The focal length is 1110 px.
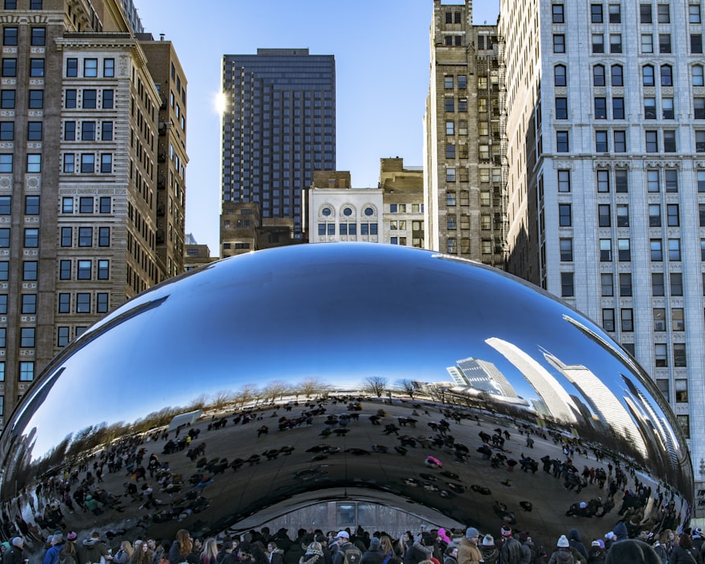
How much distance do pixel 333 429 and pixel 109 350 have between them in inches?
82.6

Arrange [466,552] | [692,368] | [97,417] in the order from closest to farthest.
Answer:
[97,417] < [466,552] < [692,368]

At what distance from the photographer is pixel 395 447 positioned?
33.4 ft

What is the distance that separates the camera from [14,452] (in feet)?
31.8

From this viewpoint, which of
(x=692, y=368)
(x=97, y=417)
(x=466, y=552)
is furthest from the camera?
(x=692, y=368)

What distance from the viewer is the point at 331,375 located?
9337mm

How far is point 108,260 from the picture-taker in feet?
225

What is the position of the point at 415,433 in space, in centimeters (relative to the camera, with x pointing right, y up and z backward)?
(56, -136, -992)

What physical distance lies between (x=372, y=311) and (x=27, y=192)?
63965 millimetres

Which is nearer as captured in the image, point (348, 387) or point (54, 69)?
point (348, 387)

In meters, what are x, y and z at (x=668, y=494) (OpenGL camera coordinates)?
(2.87, -1.93, -9.99)

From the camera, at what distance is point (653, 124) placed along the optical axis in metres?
72.5

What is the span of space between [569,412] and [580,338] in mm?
867

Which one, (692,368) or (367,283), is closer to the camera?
(367,283)

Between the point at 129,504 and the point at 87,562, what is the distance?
1.35 m

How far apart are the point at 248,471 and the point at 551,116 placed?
213 ft

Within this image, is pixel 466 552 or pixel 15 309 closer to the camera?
pixel 466 552

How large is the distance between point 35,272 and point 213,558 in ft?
195

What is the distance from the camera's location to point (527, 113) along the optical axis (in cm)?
7937

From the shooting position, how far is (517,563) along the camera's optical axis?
535 inches

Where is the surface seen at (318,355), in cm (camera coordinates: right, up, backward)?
(-29, -62, -938)

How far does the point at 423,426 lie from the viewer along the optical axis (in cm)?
984

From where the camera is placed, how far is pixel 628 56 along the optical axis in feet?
238
